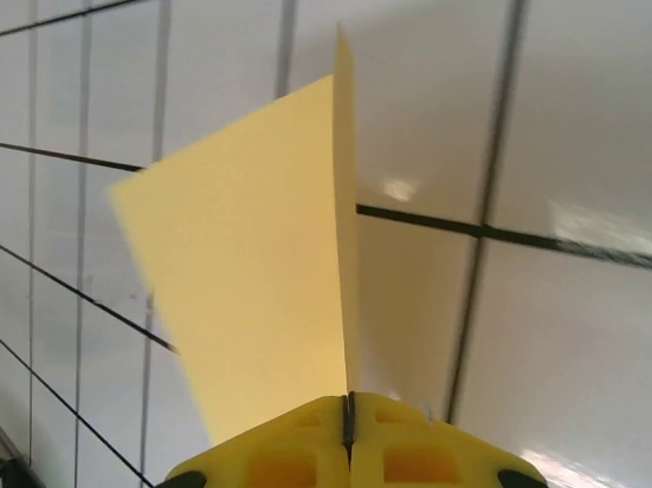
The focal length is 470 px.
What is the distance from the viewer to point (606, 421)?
12.9 cm

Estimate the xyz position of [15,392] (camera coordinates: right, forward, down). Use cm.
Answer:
(-30.9, 46.9, 14.9)

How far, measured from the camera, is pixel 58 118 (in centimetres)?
36.5

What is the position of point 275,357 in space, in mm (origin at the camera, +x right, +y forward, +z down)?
(-14, 133, 32)

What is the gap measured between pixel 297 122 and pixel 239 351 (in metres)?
0.07

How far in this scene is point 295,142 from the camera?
0.402 ft

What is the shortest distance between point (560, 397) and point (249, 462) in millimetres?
108

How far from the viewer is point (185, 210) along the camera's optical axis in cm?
13.3

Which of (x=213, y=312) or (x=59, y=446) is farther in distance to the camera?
(x=59, y=446)

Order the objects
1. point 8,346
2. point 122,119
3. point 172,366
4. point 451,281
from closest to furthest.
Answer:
1. point 451,281
2. point 172,366
3. point 122,119
4. point 8,346

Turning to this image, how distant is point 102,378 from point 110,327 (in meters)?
0.04

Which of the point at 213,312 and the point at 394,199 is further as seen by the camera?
the point at 394,199

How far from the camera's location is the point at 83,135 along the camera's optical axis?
0.34m

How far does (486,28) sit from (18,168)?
0.43 m

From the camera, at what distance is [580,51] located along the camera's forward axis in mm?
130

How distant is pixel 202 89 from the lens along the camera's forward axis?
0.24 meters

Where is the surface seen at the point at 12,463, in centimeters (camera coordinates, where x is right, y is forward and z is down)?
(-31.3, 46.9, 22.0)

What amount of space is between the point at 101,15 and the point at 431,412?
31.8 centimetres

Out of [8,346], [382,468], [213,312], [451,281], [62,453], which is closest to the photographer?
[382,468]

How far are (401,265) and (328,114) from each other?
0.234ft

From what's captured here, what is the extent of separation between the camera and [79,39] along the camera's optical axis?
0.33 meters

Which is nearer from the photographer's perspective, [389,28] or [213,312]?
[213,312]

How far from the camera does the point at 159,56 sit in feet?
0.88
